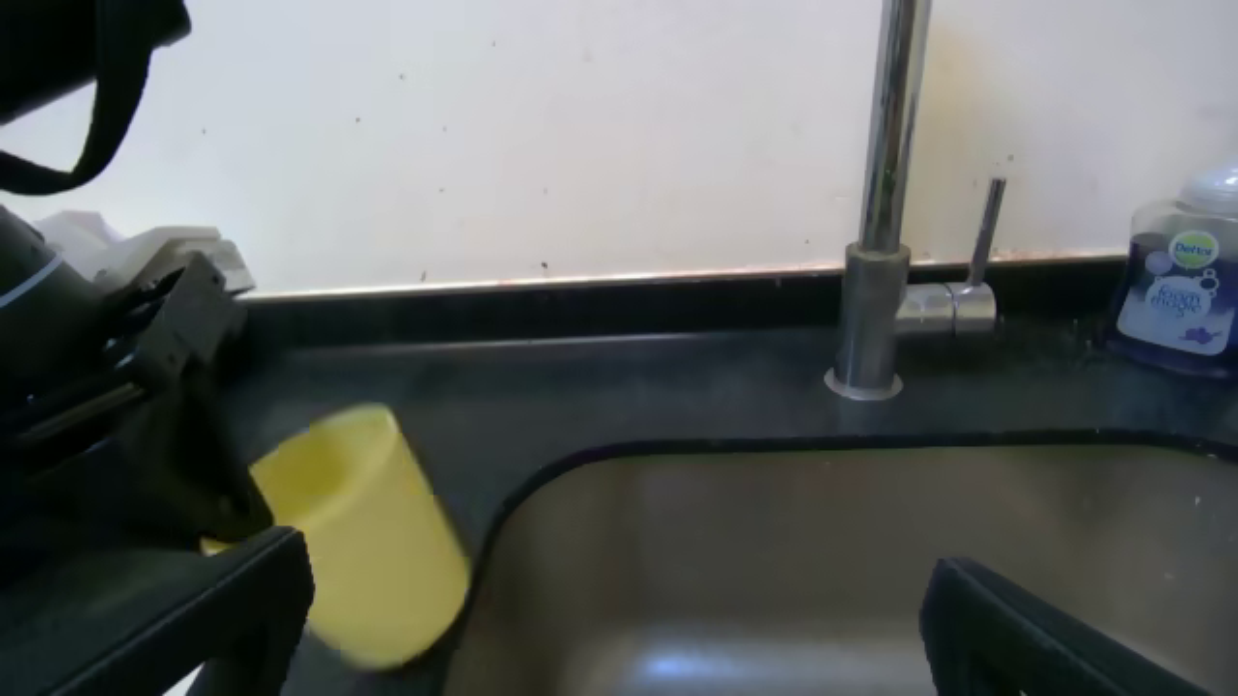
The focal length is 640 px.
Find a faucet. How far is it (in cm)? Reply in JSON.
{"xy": [888, 194], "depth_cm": 36.3}
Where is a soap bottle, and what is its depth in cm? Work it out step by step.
Pixel: (1180, 271)
Endpoints: (1173, 200), (1173, 370)
Span in pixels = 370 - 200 = 170 px
True span ≈ 11.3 cm
Depth = focal length · true span / span in pixels = 640 · 11.3 / 170 = 42.5 cm
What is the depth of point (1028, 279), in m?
0.472
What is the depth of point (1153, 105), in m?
0.431
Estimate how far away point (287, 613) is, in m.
0.091
